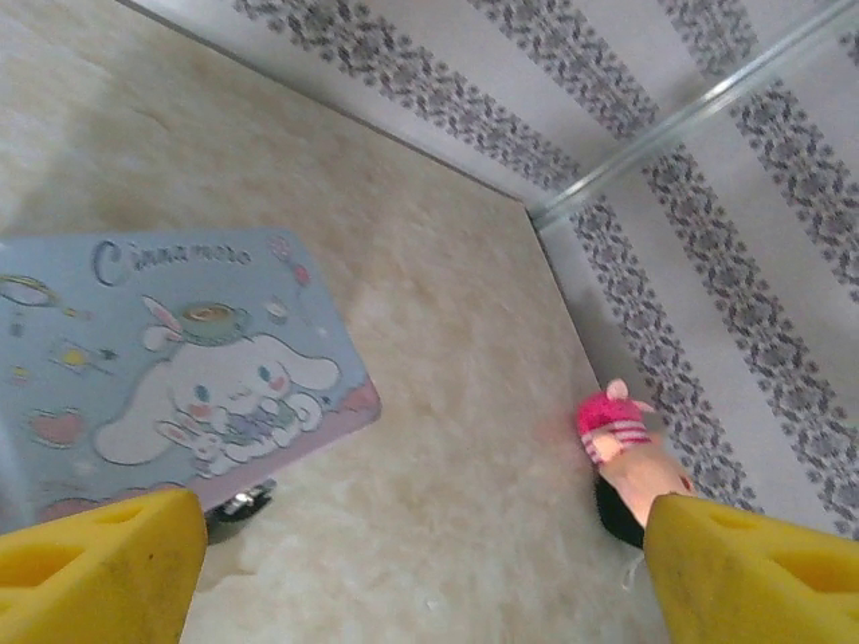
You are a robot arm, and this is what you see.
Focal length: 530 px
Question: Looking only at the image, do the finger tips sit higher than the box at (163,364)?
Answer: No.

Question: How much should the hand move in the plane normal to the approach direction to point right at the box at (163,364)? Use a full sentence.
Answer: Move the gripper 0.112 meters to the left and 0.041 meters down.

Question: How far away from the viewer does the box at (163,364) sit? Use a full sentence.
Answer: Measured from the camera, the box at (163,364) is 0.225 meters away.

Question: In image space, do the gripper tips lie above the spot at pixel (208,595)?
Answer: Yes.

